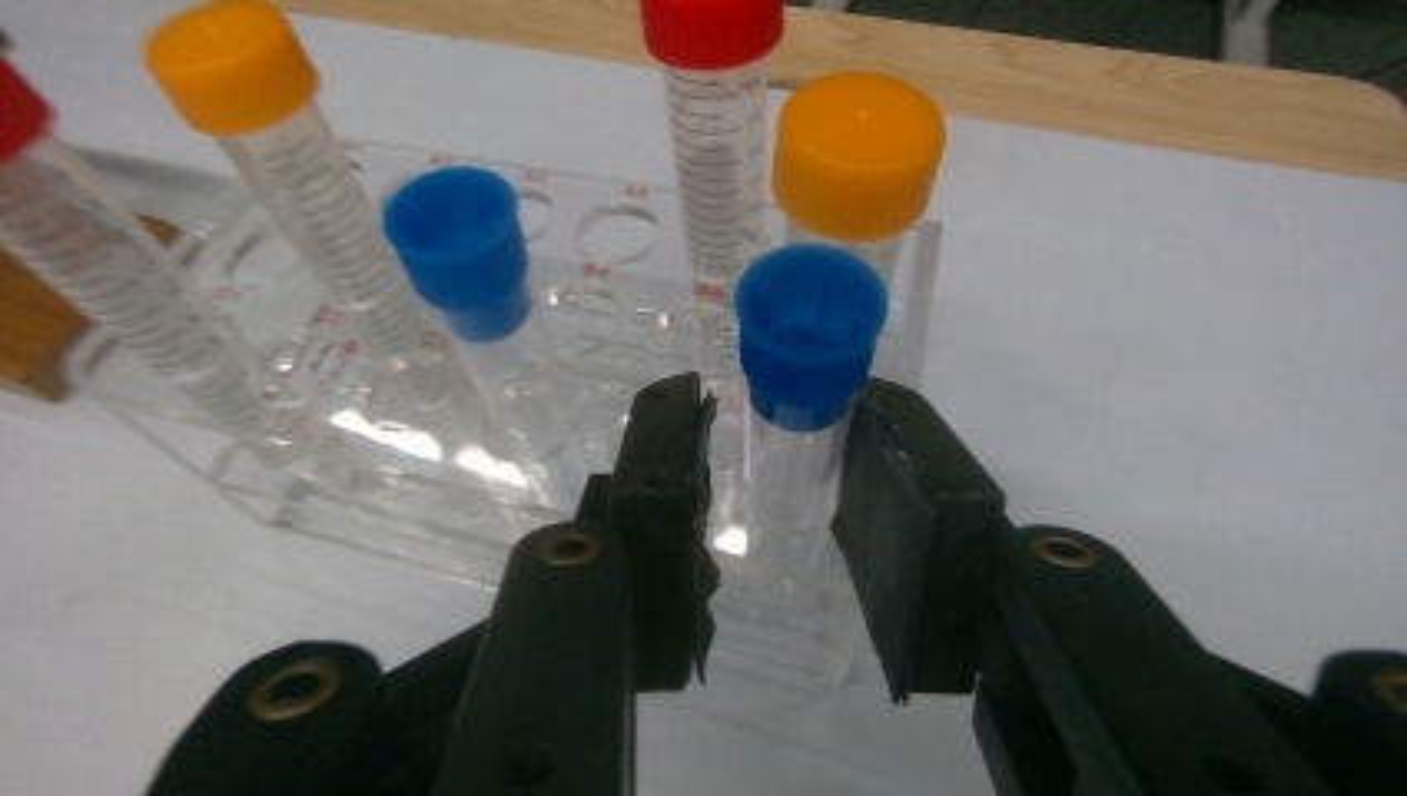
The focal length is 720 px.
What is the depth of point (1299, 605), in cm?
17.2
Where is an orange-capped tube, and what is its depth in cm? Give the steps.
Location: (861, 131)
Edges: (777, 131), (927, 194)
Size in the image = √((927 − 777)² + (194 − 131)²) = 163 px
Physical size ≈ 2.0 cm
Distance = focal length × physical size / size in the image = 720 × 2.0 / 163 = 8.8 cm
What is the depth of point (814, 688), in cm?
16.6
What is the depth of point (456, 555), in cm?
18.7
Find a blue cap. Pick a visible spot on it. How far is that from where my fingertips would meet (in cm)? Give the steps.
Where the fingertips would meet: at (759, 439), depth ≈ 11.2 cm
Blue cap: at (452, 213), depth ≈ 8.9 cm
Forward = object depth − fingertip depth = 8.9 − 11.2 = -2.3 cm
Right of the fingertips ≈ -4.0 cm
Down from the fingertips ≈ -2.9 cm
Total distance = √(forward² + right² + down²) = √((-2.3)² + (-4.0)² + (-2.9)²) = 5.4 cm
